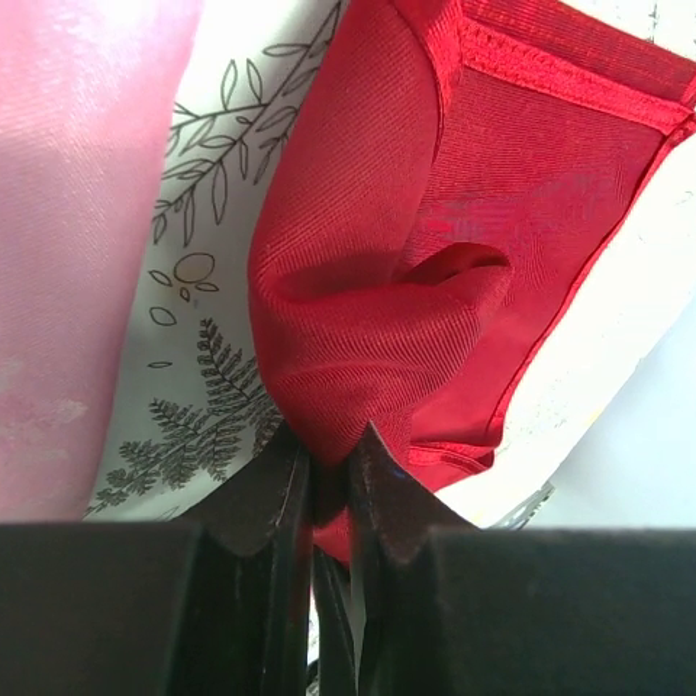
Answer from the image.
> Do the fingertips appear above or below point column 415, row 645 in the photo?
above
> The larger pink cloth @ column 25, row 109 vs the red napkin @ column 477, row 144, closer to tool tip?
the red napkin
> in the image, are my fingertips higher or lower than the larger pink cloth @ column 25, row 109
lower
